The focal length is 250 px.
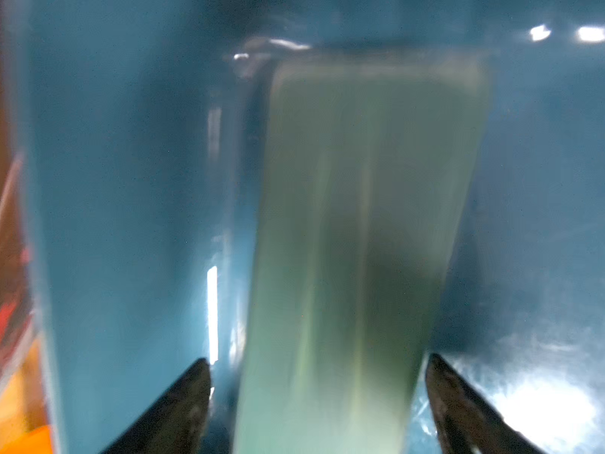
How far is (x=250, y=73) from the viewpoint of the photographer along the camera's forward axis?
10.2 cm

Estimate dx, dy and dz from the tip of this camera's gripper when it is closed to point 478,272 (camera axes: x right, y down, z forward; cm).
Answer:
(5.4, -3.5, -0.6)

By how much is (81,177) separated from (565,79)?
0.150 meters

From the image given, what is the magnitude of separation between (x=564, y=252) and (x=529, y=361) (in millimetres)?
38

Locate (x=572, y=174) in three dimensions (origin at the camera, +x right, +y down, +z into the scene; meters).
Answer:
(0.082, -0.015, 0.073)

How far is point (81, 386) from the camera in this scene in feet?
0.327

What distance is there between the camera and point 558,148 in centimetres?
7.4

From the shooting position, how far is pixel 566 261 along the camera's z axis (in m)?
0.078

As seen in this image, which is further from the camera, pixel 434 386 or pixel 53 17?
pixel 434 386

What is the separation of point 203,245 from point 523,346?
0.133 m

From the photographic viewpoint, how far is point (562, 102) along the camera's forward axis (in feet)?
0.234

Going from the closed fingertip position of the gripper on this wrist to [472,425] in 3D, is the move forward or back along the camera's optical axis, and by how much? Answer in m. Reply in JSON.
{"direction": "back", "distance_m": 0.024}

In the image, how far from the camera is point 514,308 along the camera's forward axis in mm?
86

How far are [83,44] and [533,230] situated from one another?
14.7 centimetres

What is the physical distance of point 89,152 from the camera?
0.084 meters

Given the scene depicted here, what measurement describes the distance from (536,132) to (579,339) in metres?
0.065

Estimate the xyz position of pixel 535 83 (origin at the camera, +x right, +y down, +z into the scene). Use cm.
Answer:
(7.0, -4.0, 7.3)

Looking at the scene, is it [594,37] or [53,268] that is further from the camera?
[53,268]

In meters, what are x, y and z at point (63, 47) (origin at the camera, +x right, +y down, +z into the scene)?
(-0.067, -0.047, 0.073)

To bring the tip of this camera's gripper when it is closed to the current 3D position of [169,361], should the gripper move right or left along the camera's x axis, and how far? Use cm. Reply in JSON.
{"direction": "left", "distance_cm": 7.2}

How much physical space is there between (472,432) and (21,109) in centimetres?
15.1

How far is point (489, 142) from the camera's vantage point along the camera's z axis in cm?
8.0

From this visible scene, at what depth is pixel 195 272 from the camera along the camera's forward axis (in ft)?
0.403

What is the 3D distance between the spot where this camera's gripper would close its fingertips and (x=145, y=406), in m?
0.087
